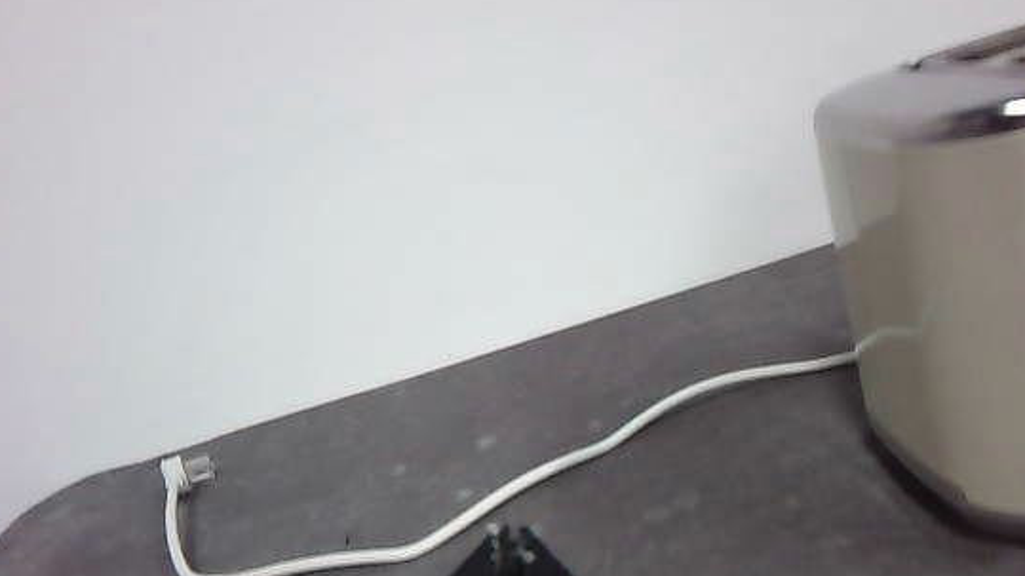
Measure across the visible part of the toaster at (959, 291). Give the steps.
Real size ≈ 20.3 cm
Endpoints: (959, 46), (959, 510)
Apparent size = 510 - 46 = 464 px
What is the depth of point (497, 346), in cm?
77.0
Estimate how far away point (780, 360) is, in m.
0.57
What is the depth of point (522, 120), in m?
0.70
